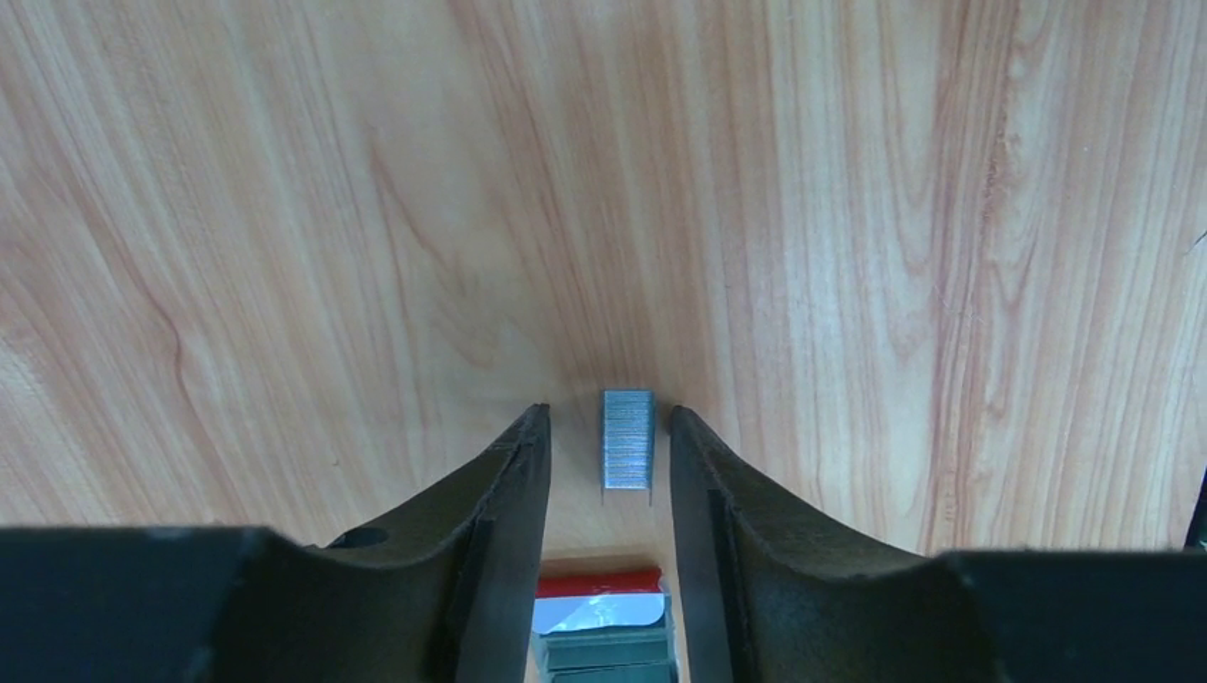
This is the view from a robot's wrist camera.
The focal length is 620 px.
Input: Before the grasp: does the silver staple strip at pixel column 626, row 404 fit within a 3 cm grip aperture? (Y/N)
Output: Y
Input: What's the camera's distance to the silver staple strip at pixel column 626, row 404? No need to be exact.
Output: Looks like 15 cm.
